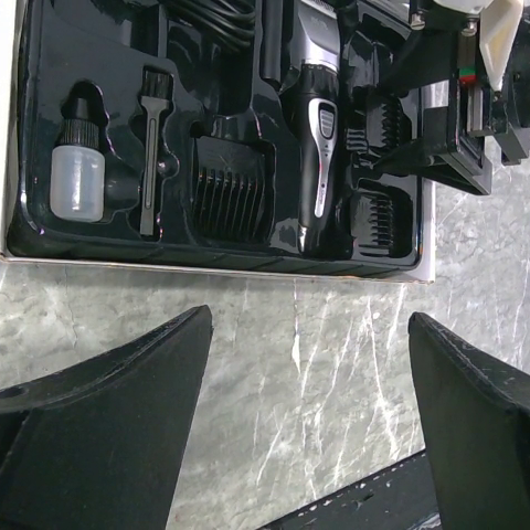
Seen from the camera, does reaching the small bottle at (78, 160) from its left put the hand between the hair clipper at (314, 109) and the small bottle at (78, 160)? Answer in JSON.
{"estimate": "no"}
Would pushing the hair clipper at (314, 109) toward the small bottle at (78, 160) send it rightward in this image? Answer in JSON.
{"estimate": "no"}
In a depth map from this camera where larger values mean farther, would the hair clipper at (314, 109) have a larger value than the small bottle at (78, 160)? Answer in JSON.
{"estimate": "yes"}
